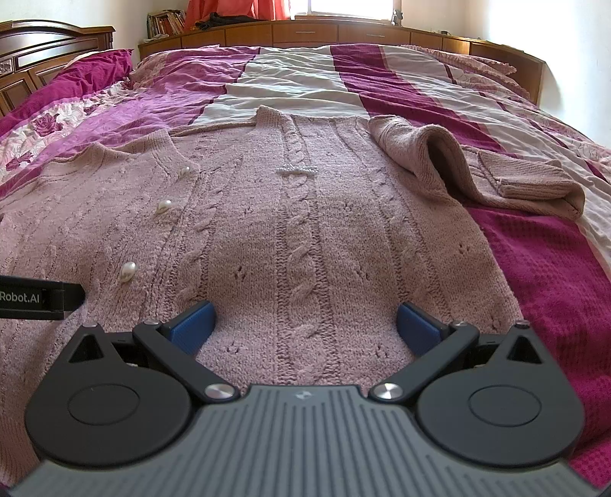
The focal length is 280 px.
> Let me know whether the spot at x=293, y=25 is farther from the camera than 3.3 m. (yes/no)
no
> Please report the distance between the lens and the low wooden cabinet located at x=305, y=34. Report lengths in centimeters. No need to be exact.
191 cm
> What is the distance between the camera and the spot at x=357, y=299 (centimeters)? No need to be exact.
14 cm
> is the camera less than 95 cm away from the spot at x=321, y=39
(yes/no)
no
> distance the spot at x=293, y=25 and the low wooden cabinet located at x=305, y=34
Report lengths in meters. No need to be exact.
0.14 m
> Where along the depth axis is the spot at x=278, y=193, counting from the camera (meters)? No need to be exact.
0.22 m
